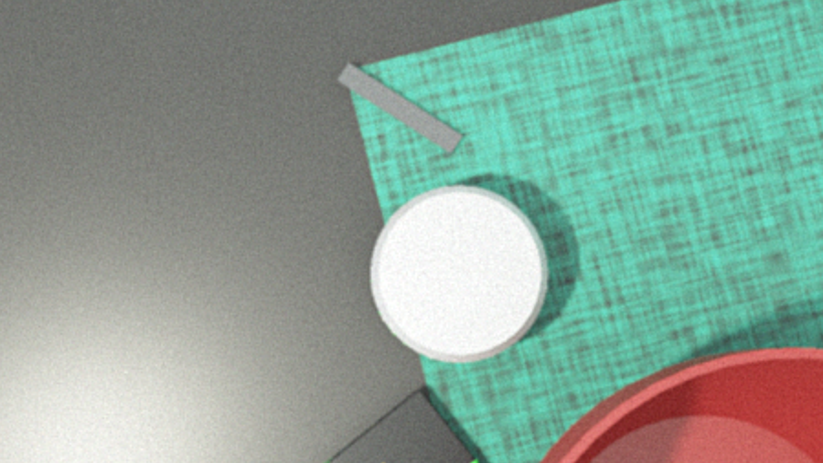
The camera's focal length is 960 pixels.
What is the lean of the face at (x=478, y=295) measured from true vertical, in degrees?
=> ~90 degrees
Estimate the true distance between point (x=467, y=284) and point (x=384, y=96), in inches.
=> ~4.4 inches
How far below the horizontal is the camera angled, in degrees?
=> ~84 degrees
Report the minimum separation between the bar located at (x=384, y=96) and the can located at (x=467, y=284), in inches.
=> ~0.8 inches
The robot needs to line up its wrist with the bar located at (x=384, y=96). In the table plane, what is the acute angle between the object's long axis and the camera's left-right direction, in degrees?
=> ~33 degrees
